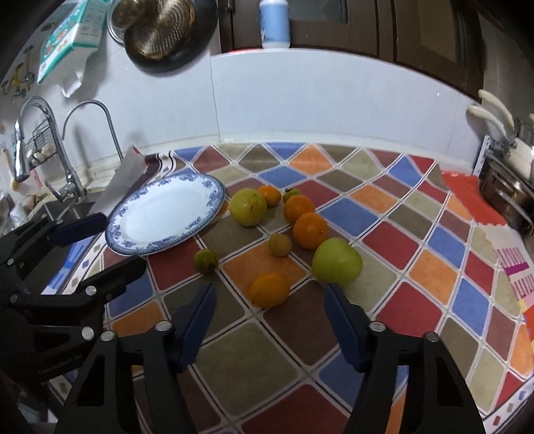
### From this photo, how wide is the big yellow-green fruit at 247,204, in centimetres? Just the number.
4.6

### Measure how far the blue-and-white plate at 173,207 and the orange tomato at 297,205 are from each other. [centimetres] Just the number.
20.7

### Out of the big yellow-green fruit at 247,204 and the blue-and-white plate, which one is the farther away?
blue-and-white plate

